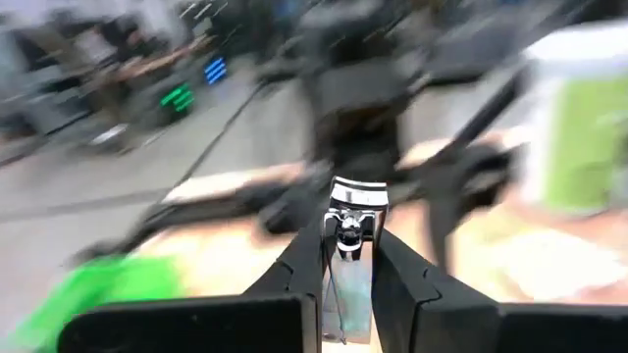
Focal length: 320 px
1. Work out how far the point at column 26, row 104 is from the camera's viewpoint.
The depth is 394 centimetres.
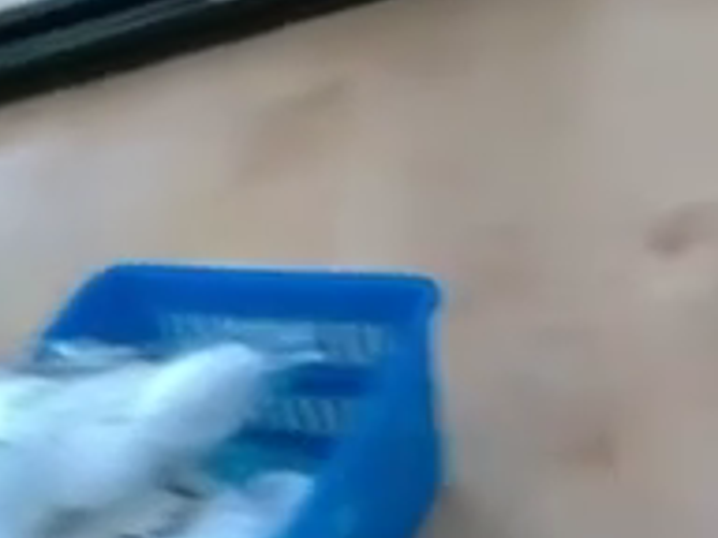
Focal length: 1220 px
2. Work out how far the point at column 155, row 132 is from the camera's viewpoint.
The depth is 53 centimetres.
